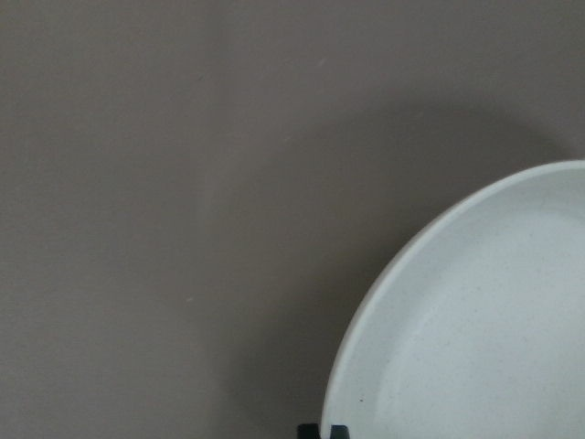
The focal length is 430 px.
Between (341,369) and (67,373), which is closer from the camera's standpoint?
(341,369)

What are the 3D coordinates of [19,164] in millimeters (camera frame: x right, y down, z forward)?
(-115, -24, 178)

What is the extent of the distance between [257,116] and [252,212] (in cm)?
4.3

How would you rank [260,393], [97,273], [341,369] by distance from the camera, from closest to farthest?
[341,369] < [97,273] < [260,393]

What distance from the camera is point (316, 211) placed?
198 mm

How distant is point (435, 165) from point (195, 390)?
0.160 metres

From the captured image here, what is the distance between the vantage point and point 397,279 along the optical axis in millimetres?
161

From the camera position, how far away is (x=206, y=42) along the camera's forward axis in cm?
17.7

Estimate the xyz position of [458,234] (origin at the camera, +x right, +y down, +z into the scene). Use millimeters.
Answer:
(66, 5, 169)

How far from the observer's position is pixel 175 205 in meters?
0.189

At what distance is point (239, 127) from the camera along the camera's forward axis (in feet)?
0.608

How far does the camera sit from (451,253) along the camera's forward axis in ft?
0.566

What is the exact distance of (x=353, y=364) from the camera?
6.29 inches

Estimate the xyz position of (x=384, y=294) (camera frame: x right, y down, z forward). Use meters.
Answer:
(0.034, 0.027, 0.159)

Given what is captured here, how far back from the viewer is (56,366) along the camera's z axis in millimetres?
199

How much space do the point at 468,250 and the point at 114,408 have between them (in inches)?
7.11

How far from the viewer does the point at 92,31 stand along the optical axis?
17.1 cm

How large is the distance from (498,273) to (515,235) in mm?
17

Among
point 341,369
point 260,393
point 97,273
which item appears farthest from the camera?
point 260,393

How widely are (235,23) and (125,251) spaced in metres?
0.110

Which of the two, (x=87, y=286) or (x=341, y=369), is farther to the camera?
(x=87, y=286)

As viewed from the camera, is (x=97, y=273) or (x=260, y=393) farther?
(x=260, y=393)

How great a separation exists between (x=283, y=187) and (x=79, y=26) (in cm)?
10.5
